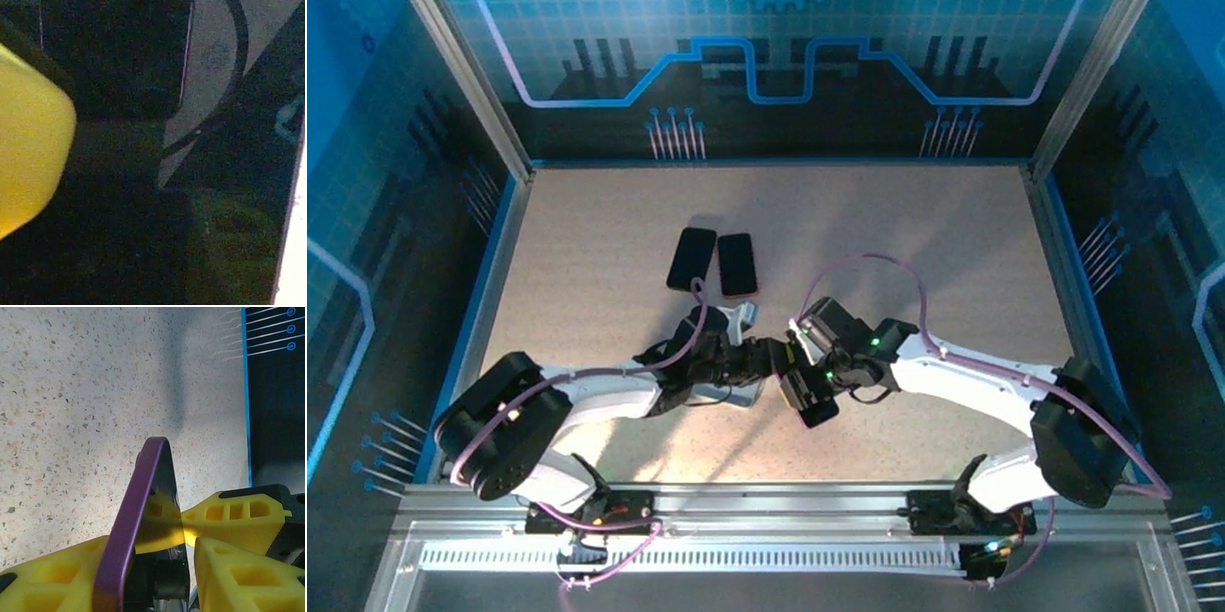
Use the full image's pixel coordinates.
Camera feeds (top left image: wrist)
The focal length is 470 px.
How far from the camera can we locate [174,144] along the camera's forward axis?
2.97 inches

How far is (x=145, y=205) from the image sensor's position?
77 millimetres

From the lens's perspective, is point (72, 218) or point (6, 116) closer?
point (6, 116)

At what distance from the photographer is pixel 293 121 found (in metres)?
0.08

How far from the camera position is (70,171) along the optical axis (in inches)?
2.93

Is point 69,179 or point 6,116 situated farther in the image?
point 69,179

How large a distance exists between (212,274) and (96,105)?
1.35 inches

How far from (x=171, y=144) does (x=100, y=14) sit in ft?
0.07

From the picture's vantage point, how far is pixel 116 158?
75 mm

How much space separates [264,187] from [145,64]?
28mm

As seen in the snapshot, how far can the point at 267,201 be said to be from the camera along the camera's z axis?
0.08 metres

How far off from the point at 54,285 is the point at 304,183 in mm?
98

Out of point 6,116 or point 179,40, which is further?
point 179,40

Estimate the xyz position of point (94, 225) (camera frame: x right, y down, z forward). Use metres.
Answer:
(-0.009, 0.012, 0.076)

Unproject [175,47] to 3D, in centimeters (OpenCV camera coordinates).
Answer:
(0.3, -1.5, 7.2)

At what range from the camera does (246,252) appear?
8.1 centimetres

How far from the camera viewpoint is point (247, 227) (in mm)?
80

